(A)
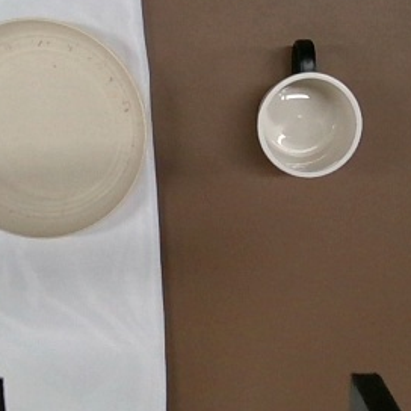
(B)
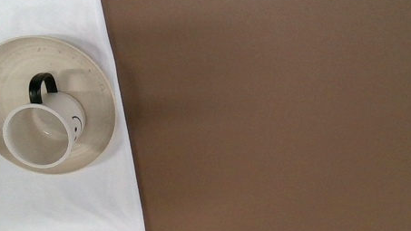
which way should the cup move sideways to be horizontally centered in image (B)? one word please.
Right.

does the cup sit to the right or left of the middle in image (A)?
Right.

